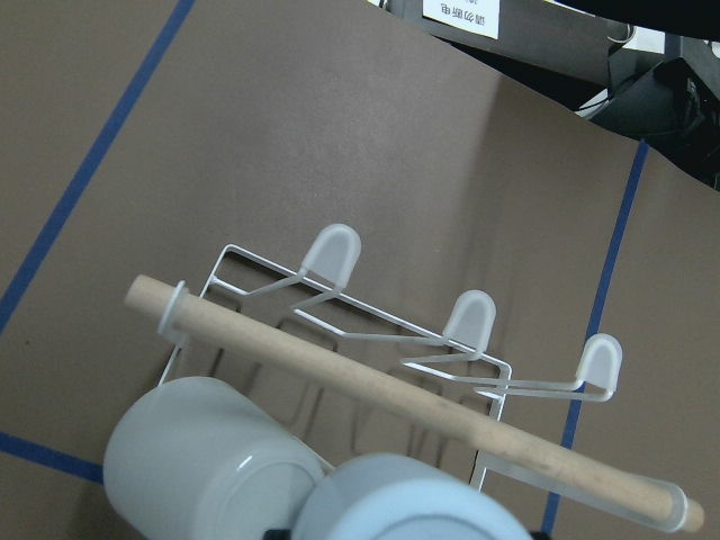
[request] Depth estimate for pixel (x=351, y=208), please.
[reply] 0.393 m.
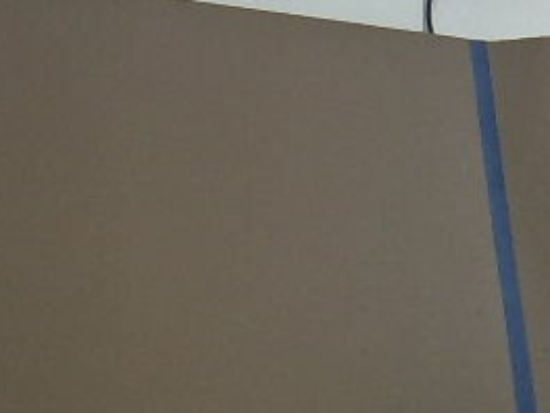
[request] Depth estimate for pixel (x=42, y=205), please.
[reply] 0.459 m.
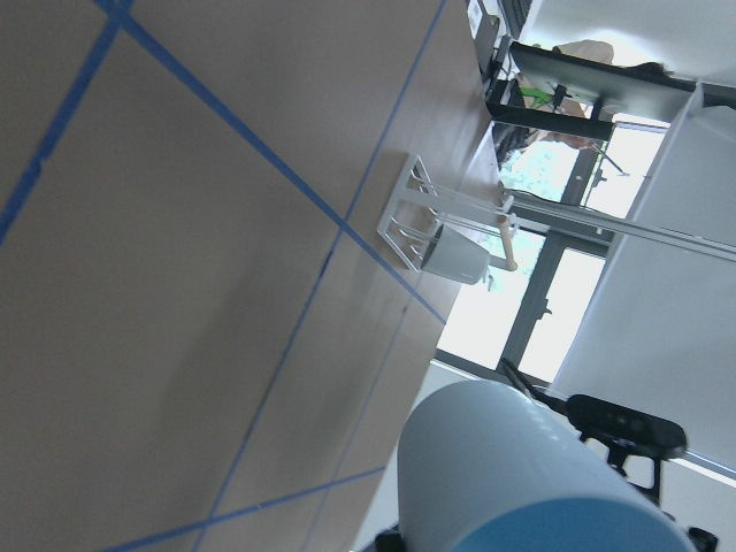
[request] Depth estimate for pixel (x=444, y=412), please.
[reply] 0.187 m.
